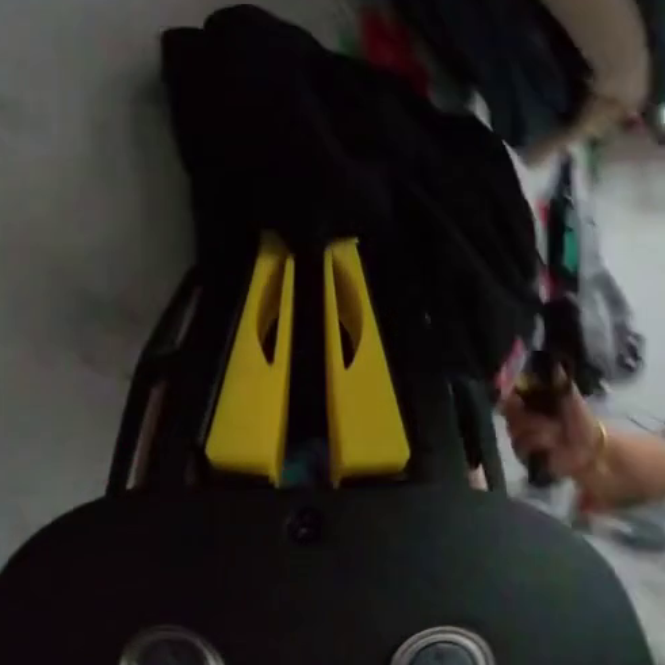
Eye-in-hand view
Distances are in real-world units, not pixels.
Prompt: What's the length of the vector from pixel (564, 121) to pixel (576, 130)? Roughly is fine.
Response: 0.02 meters.

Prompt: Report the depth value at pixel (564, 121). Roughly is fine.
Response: 0.44 meters.

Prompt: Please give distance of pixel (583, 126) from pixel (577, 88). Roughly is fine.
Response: 0.07 meters.

